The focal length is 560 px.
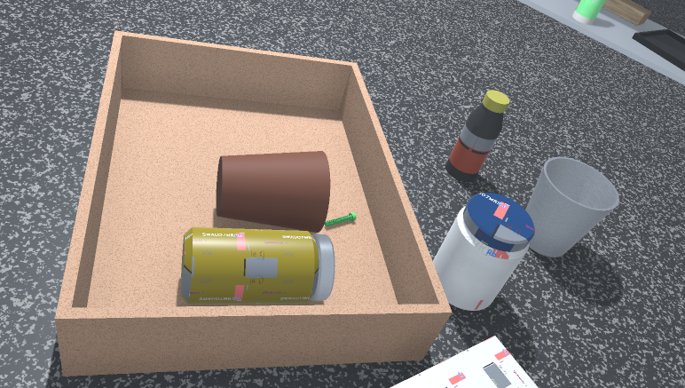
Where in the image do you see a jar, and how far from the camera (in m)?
(483, 249), 0.518 m

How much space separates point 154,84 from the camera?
0.710 m

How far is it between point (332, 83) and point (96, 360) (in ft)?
1.521

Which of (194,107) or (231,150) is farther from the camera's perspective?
(194,107)

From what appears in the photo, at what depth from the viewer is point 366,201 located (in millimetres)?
659

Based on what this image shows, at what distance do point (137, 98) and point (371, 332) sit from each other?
0.428m

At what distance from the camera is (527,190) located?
0.765m

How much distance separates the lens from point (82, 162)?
0.597m

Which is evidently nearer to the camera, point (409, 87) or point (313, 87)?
point (313, 87)

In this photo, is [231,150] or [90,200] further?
[231,150]

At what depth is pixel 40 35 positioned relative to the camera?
2.455 ft

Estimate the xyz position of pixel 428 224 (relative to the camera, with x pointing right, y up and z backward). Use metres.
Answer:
(0.101, -0.036, -0.662)

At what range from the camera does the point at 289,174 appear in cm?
54.2

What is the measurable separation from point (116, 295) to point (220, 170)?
147 millimetres

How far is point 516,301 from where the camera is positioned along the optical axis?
0.605 meters

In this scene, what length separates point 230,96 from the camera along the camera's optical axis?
29.19 inches

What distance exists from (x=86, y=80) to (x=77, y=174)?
0.175 metres

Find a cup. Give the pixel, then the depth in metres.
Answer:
[564,213], 0.619 metres

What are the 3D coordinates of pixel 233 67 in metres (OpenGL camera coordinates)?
(-0.138, 0.161, -0.713)
